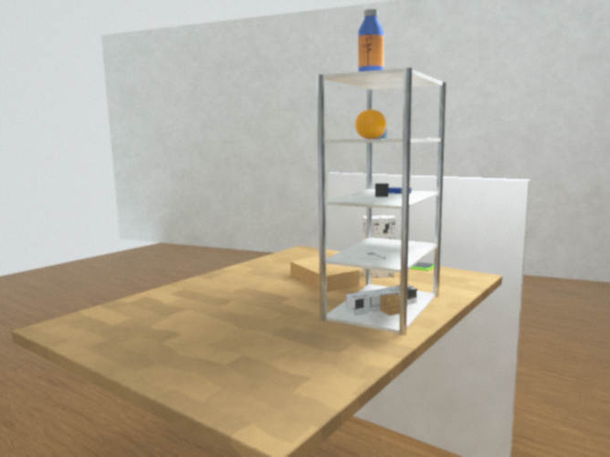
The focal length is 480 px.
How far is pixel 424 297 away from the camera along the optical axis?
1.250 metres

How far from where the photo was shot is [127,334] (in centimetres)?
108.5

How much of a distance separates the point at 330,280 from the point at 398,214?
65.2 cm

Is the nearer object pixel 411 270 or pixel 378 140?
pixel 378 140

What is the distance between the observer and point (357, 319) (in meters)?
1.112

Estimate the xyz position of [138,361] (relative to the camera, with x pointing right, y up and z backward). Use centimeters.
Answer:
(-32.3, -25.9, -94.9)

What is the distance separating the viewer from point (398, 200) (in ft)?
3.522

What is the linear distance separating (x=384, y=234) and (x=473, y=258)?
1.572 ft

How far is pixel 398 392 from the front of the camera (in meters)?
2.013

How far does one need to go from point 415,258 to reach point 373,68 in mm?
436

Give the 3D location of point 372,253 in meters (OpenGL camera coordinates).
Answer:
(0.164, -0.061, -1.155)

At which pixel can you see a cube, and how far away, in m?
[389,304], 1.124 m

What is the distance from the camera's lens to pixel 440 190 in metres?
1.223

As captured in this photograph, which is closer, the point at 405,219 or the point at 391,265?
the point at 405,219

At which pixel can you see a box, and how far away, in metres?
[334, 274], 1.344 metres

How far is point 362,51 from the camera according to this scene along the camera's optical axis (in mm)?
1012

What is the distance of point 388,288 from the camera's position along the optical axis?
120.5 cm

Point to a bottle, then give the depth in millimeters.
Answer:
(370, 43), 1001 millimeters

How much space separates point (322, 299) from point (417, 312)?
23.4cm
